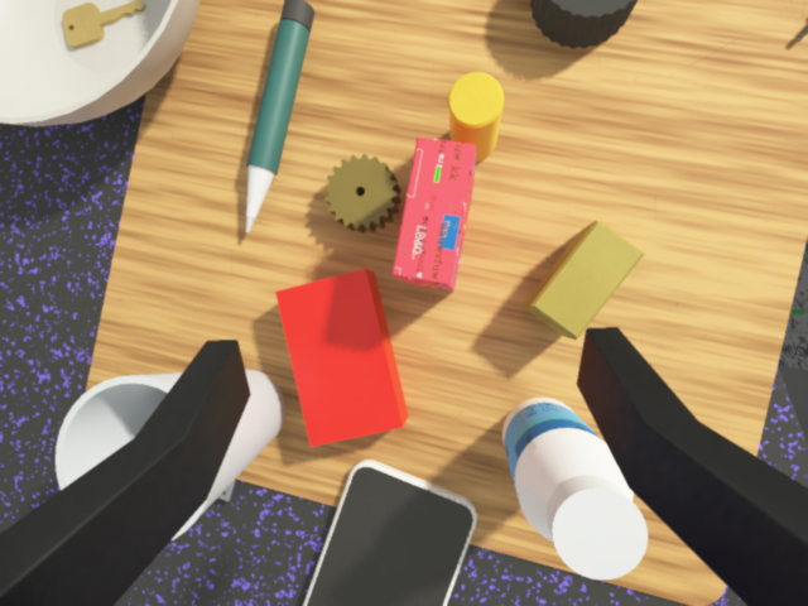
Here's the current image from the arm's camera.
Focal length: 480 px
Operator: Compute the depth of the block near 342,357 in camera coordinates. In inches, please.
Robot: 10.5
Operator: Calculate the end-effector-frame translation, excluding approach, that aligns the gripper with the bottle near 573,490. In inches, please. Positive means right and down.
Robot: [+2.2, +2.7]
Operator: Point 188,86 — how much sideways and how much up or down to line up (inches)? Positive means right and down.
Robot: [-5.4, -1.4]
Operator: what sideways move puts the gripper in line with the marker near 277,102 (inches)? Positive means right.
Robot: -2.9
